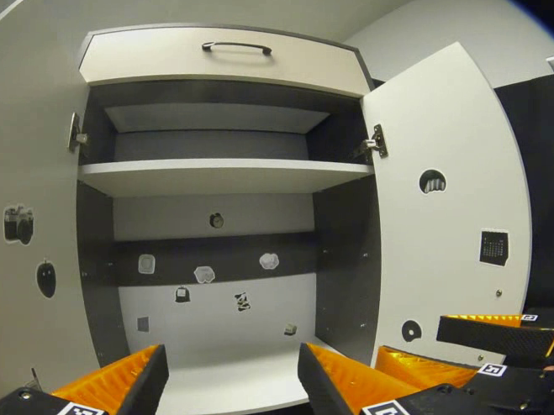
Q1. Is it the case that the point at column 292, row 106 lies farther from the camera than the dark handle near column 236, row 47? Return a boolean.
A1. true

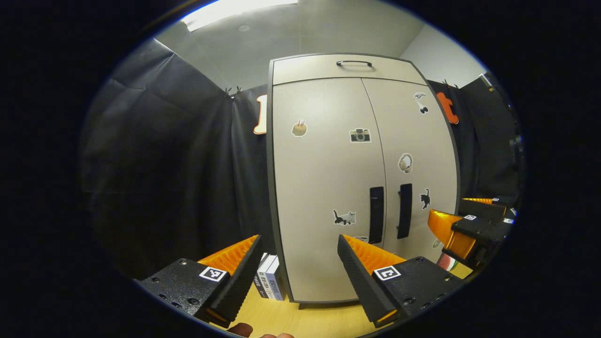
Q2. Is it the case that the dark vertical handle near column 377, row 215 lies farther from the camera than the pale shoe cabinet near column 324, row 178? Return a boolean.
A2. false

